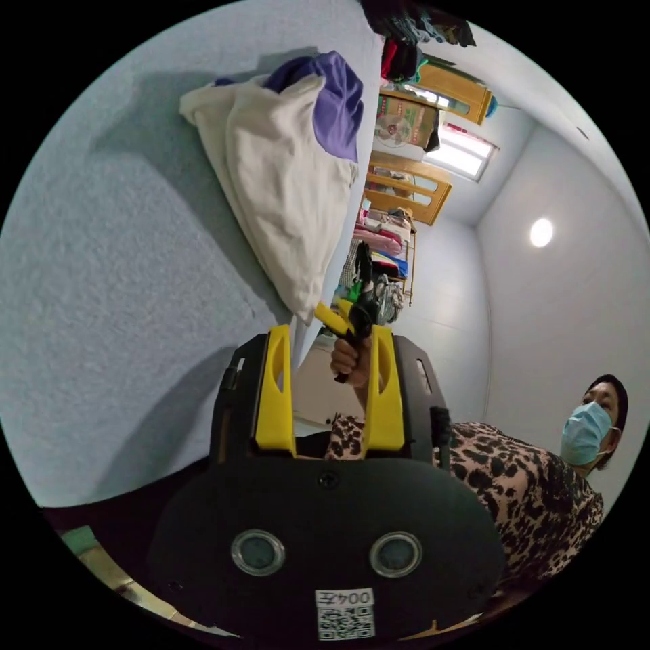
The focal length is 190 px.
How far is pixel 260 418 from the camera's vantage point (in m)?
0.068

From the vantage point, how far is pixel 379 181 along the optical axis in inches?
104.67

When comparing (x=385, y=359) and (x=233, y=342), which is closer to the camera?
(x=385, y=359)

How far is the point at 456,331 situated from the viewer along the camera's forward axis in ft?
9.314

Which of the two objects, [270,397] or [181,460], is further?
[181,460]

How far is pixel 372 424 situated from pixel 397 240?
280.2cm

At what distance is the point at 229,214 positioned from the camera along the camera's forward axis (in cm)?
10.2

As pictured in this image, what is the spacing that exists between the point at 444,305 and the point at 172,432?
3.624 meters

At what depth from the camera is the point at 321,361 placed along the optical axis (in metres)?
2.583

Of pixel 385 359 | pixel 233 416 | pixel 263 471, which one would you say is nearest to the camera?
pixel 263 471

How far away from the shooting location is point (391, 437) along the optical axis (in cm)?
6.2

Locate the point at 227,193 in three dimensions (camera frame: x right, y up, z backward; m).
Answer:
(-0.060, 0.082, -0.087)

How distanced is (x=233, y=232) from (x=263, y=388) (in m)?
0.107

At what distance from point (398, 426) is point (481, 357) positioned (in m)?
3.776

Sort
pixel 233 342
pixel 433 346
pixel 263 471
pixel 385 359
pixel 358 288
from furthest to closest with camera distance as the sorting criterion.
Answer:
pixel 433 346, pixel 358 288, pixel 233 342, pixel 385 359, pixel 263 471

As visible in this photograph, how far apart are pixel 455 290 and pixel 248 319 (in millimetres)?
3789

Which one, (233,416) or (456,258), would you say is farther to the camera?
(456,258)

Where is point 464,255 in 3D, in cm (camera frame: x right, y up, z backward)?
(278.7, 154.1, -313.0)

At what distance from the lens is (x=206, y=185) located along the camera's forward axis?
0.238 feet

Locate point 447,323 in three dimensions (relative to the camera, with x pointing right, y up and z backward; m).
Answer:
(2.038, 0.122, -2.883)

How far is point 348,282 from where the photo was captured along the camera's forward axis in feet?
6.214

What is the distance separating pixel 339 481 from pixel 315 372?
2.579 m

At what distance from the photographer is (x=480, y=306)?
9.481 ft
